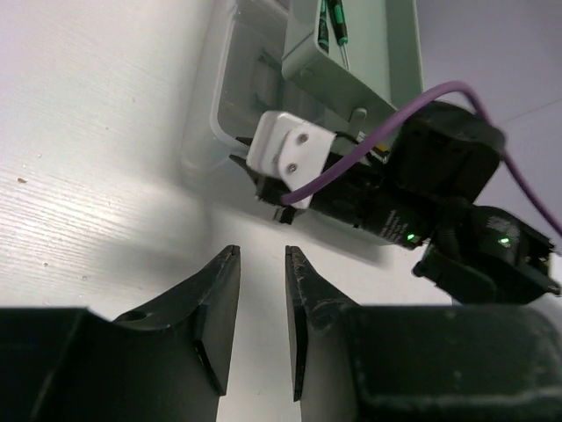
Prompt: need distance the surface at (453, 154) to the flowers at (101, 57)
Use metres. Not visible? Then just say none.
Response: none

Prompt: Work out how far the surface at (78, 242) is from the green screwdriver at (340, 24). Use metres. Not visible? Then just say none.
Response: 0.343 m

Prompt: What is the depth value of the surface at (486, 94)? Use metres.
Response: 0.817 m

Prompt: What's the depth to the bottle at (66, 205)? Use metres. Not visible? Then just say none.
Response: none

